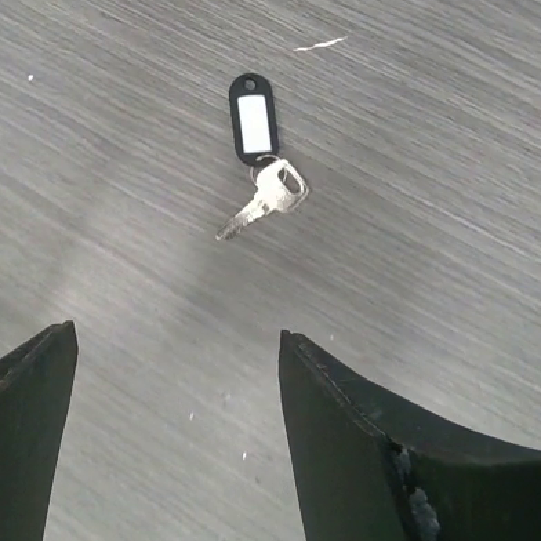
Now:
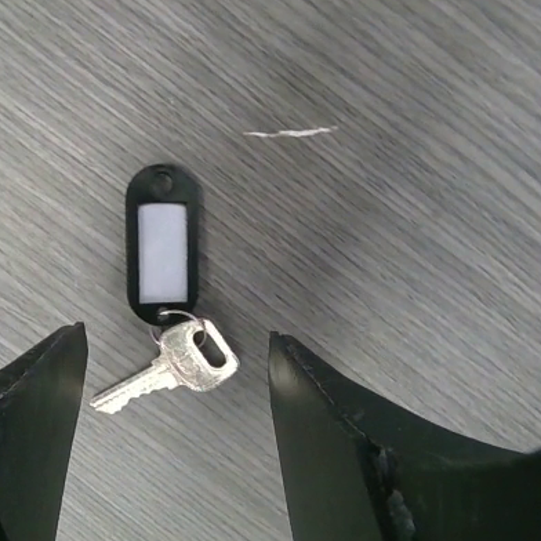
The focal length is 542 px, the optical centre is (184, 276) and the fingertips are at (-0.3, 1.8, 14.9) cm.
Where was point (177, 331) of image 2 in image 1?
[267, 173]
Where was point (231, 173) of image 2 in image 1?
[288, 73]
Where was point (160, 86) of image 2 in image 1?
[242, 33]
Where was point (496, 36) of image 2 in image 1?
out of view
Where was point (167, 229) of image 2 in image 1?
[255, 110]
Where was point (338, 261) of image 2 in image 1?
[361, 113]
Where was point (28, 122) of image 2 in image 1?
[165, 67]
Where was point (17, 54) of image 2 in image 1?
[156, 30]
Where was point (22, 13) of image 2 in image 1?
[158, 8]
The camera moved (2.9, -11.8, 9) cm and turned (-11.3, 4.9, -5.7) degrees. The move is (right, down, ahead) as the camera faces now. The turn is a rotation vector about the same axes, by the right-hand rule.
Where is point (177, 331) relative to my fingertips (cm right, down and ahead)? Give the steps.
Same point in image 1: (267, 173)
Lens distortion: small
Corrected for the turn = (267, 173) rotated by (11.3, -4.9, 5.7) degrees = (239, 65)
Parallax in y = 65 - 331 = -266 px
Pixels from centre = 65 - 276 = -211 px
Depth = (focal length * move down - pixels from centre * move ahead) / parallax = (542 * (-11.8) - (-211) * 9) / (-266) = (-6395.6 - (-1899)) / (-266) = -4496.6 / (-266) = 16.9 cm
Right of the camera = (x - centre x) * depth / focal length = (177 - 184) * 16.9 / 542 = -0.2 cm
Down from the camera = (y - centre y) * depth / focal length = (331 - 276) * 16.9 / 542 = 1.7 cm
From the fingertips = (right, down, depth) - fingertips = (-0.2, 1.7, 16.9) - (-0.3, 1.8, 14.9) = (0.1, -0.1, 2.0) cm
Is that point where the fingertips would close? maybe
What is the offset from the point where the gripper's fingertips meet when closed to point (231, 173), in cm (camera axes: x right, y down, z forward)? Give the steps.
Same point in image 1: (288, 73)
Lens distortion: small
Corrected for the turn = (288, 73) rotated by (11.3, -4.9, 5.7) degrees = (275, -45)
Parallax in y = -45 - 173 = -218 px
Pixels from centre = -45 - 276 = -321 px
Depth = (focal length * move down - pixels from centre * move ahead) / parallax = (542 * (-11.8) - (-321) * 9) / (-218) = (-6395.6 - (-2889)) / (-218) = -3506.6 / (-218) = 16.1 cm
Right of the camera = (x - centre x) * depth / focal length = (231 - 184) * 16.1 / 542 = 1.4 cm
Down from the camera = (y - centre y) * depth / focal length = (173 - 276) * 16.1 / 542 = -3.1 cm
From the fingertips = (right, down, depth) - fingertips = (1.4, -3.1, 16.1) - (-0.3, 1.8, 14.9) = (1.7, -4.9, 1.2) cm
Is that point where the fingertips would close? no
